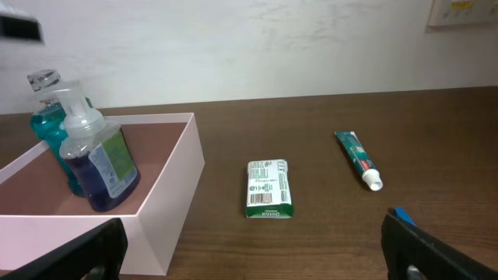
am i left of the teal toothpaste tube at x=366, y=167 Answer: yes
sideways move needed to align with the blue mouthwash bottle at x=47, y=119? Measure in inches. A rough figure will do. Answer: Best guess: 10 in left.
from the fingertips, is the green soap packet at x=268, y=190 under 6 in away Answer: no
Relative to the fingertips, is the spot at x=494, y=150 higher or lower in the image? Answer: In the image, the spot at x=494, y=150 appears higher than the fingertips.
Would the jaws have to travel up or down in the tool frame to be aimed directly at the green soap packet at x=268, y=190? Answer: You'd move down.
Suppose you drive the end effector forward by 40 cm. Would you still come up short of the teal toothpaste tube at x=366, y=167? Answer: no
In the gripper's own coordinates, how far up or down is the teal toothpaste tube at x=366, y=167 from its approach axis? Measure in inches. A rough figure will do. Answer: It's 4 in down.
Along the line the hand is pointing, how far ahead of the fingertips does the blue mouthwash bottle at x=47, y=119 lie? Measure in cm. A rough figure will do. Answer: Close to 22 cm.
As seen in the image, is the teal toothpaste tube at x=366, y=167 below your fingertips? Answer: No.
